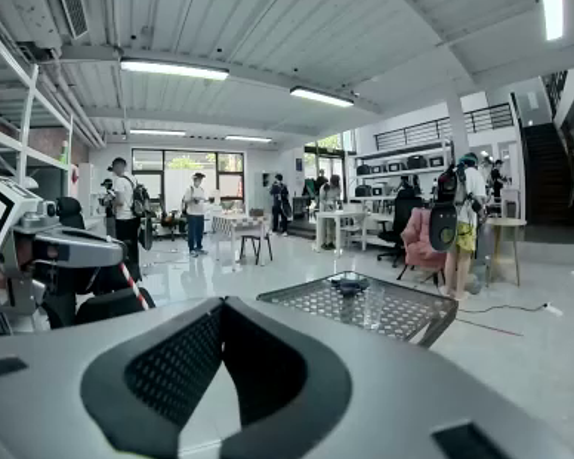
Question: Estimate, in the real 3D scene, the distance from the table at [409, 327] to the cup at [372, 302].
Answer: Approx. 17 cm.

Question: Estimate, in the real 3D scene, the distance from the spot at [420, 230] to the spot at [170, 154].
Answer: Approx. 489 cm.

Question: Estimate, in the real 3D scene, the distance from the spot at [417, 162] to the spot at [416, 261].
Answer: Approx. 182 cm.

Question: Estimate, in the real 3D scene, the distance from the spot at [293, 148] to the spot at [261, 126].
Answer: Approx. 108 cm.

